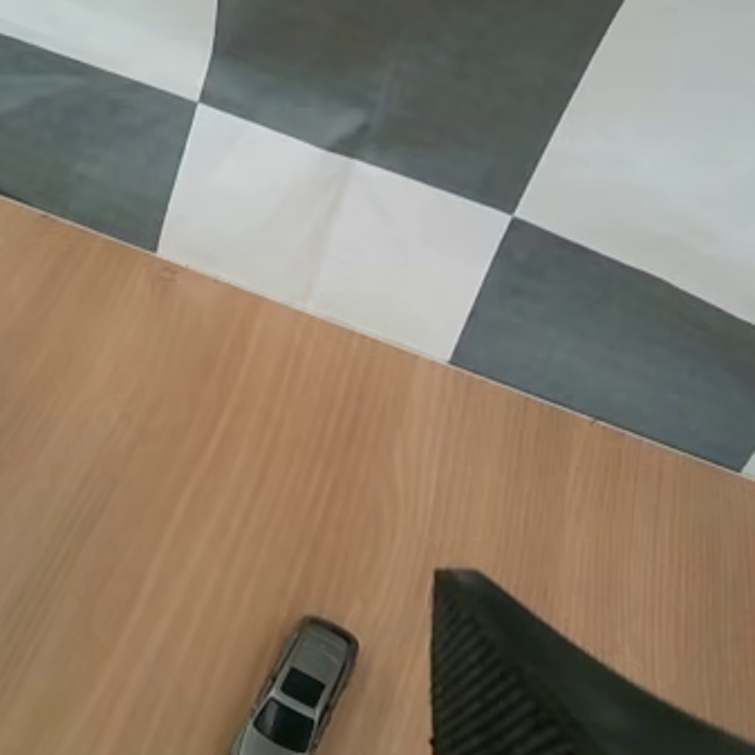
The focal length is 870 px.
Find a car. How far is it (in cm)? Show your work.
Pixel: (276, 744)
Opposite edges: (260, 693), (325, 726)
Apparent size = sqrt((325 - 260)**2 + (726 - 693)**2) = 73 px
Actual size ~ 2.4 cm
Distance = focal length * actual size / apparent size = 870 * 2.4 / 73 = 28.6 cm
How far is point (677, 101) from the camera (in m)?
0.33
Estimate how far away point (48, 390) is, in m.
0.38
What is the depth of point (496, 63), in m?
0.35
